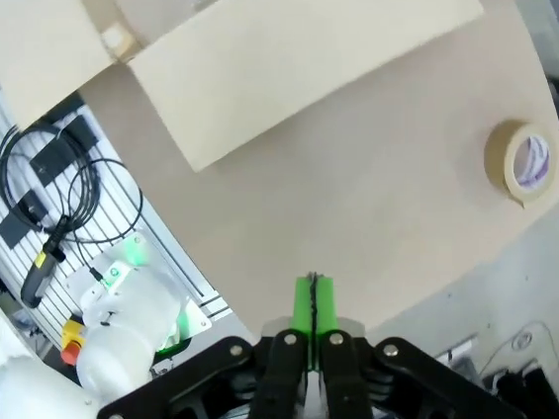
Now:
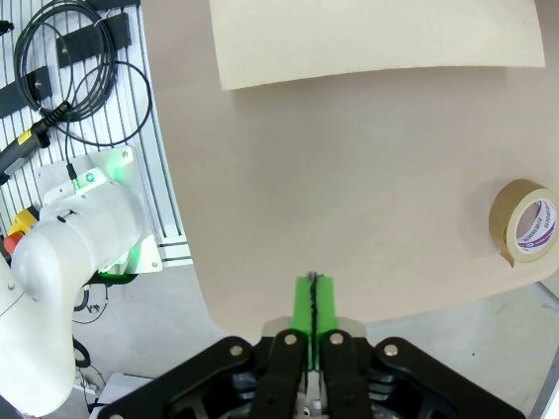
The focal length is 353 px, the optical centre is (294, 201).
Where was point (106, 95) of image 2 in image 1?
[96, 194]
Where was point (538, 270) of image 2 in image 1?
[550, 195]
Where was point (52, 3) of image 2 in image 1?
[11, 131]
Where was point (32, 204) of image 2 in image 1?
[72, 312]
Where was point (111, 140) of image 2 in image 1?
[119, 232]
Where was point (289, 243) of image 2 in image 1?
[312, 266]
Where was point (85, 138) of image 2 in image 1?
[95, 239]
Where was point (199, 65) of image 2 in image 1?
[166, 146]
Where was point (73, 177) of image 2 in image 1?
[99, 278]
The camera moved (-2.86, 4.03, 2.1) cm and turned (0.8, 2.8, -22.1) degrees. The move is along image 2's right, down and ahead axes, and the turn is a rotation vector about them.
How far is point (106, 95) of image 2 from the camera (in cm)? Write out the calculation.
Same point in image 1: (96, 194)
Lens distortion: too large to triangulate
Depth by eye ≈ 53.1 cm
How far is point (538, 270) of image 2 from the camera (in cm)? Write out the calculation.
Same point in image 1: (550, 195)
Lens distortion: too large to triangulate
Depth by eye ≈ 48.3 cm
